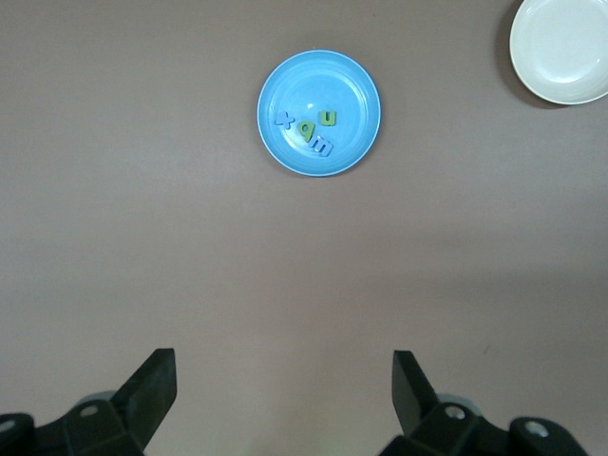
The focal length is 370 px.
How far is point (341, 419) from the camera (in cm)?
68.2
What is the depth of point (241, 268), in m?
0.656
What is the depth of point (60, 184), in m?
0.654
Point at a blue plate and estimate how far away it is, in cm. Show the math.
Position in the image: (319, 100)
Edges: (319, 50), (319, 176)
Size in pixels = 176 - 50 = 126 px
Actual size ≈ 19.9 cm
Distance = focal length × actual size / size in pixels = 370 × 19.9 / 126 = 58.4 cm
